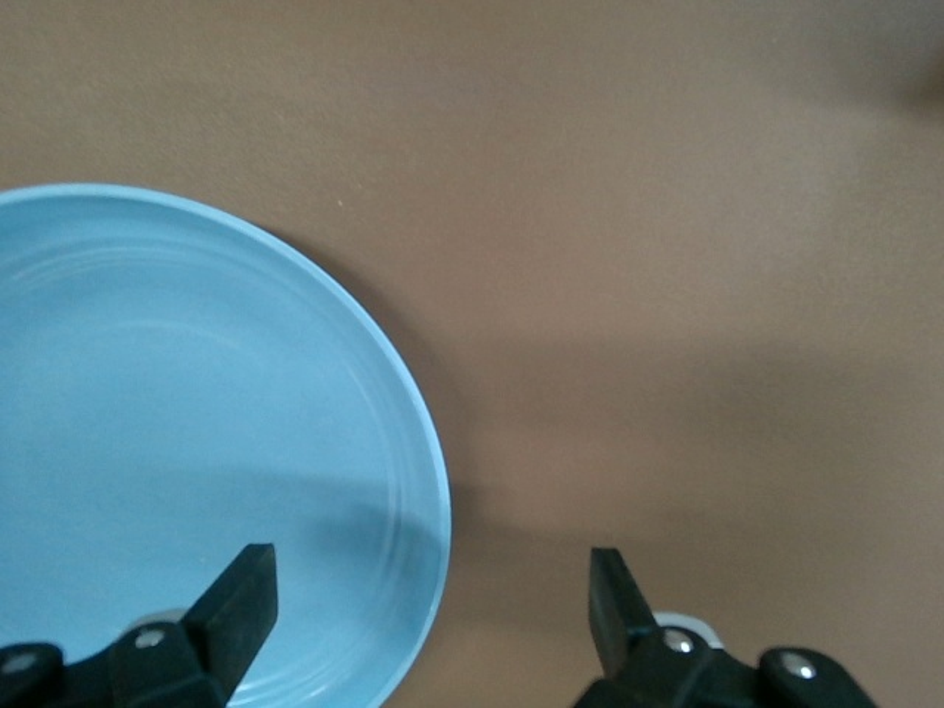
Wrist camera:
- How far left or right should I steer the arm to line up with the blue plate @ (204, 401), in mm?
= left by 77
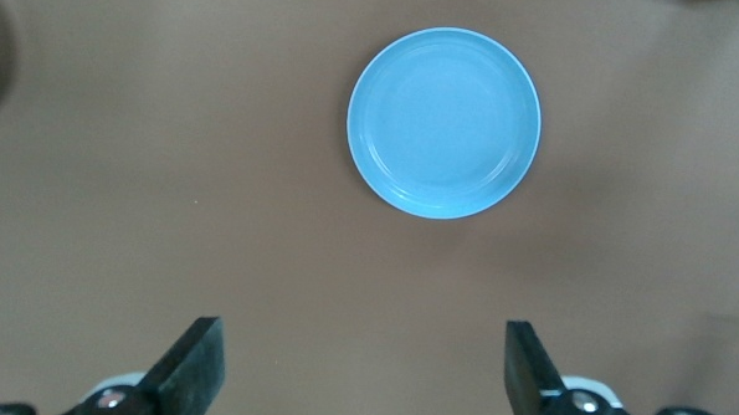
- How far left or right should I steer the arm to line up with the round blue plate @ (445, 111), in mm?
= right by 61
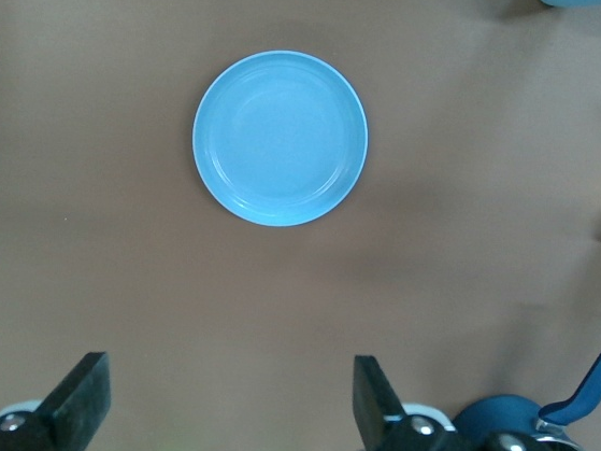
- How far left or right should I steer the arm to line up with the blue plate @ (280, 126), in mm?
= right by 34
